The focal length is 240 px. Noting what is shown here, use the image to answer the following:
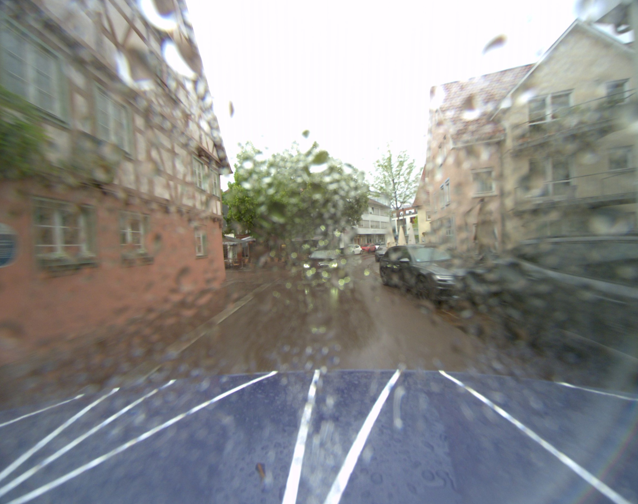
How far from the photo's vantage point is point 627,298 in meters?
2.60

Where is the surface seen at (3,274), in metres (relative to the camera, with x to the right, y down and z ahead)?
(-4.49, 0.31, 3.43)

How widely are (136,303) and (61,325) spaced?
171 centimetres

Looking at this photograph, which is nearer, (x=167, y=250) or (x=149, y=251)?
(x=149, y=251)

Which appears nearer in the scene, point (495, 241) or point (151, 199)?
point (151, 199)

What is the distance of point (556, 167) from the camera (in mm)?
11020

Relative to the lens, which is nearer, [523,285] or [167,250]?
[523,285]

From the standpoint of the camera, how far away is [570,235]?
10857 mm

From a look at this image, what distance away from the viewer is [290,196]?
2113 cm

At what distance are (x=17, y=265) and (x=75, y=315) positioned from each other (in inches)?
50.2

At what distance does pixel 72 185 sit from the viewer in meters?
4.30

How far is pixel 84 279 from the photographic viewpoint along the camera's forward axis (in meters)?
4.62

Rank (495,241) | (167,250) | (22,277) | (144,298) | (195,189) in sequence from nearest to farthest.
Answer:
(22,277)
(144,298)
(167,250)
(195,189)
(495,241)

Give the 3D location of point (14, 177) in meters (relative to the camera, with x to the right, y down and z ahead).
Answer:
(-4.40, -1.07, 3.46)

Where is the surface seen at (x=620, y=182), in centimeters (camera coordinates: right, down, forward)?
(1267, -293, 1015)

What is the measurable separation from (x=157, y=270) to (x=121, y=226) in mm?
1486

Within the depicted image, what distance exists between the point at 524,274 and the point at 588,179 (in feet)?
39.1

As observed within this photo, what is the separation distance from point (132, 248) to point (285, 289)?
508 cm

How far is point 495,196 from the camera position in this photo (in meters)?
12.0

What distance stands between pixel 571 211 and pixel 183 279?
15.3 m

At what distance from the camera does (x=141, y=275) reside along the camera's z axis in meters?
6.11

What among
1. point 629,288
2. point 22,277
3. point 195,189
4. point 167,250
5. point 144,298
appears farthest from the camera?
point 195,189

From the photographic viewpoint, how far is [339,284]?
10.3 metres
